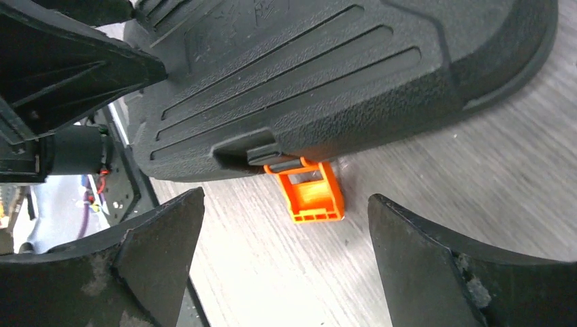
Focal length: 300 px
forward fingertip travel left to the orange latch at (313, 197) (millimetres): 22
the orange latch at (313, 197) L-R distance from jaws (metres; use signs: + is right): 0.02
